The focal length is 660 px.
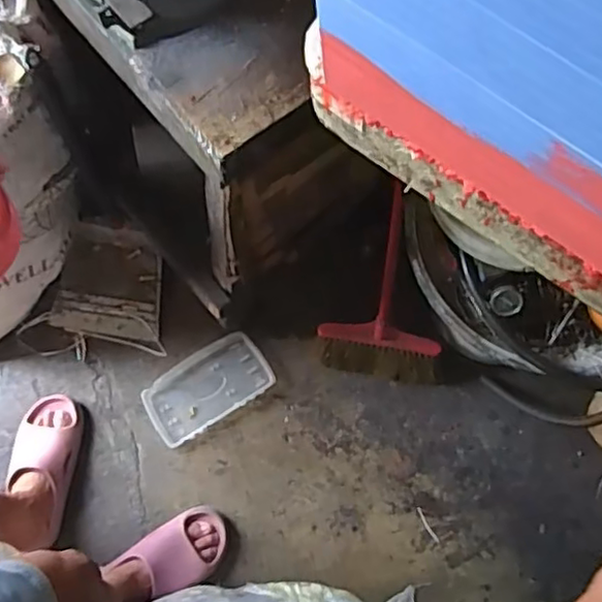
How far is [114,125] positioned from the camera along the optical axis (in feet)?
4.920

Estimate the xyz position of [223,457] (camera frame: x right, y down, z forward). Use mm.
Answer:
(-154, 314, 1306)

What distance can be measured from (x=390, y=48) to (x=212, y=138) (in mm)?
341

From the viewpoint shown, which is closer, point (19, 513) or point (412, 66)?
point (412, 66)

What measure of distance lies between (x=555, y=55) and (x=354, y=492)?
1.071m

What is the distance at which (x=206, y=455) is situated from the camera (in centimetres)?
130.9

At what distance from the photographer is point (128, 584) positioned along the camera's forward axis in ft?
3.825

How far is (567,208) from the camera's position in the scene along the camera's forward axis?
0.411 metres

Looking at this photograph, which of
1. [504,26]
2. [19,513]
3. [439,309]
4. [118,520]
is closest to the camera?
[504,26]

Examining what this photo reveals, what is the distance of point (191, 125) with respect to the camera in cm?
71.3

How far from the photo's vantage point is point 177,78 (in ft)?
2.415

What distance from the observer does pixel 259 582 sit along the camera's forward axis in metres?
1.227

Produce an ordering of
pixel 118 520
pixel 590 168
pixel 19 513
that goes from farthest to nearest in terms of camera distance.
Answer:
pixel 118 520
pixel 19 513
pixel 590 168

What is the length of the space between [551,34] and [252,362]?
3.604 ft

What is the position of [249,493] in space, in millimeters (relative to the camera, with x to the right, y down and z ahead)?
(-101, 378, 1281)

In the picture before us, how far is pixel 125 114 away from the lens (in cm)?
148.7

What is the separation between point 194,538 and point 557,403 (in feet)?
2.420

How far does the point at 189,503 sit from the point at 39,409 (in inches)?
14.01

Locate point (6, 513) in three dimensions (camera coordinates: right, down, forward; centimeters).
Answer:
(-49.7, 36.1, 112.2)

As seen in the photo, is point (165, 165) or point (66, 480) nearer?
point (66, 480)

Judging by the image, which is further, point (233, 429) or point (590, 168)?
point (233, 429)

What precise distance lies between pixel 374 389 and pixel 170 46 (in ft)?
2.571

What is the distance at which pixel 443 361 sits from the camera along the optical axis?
1.304 metres
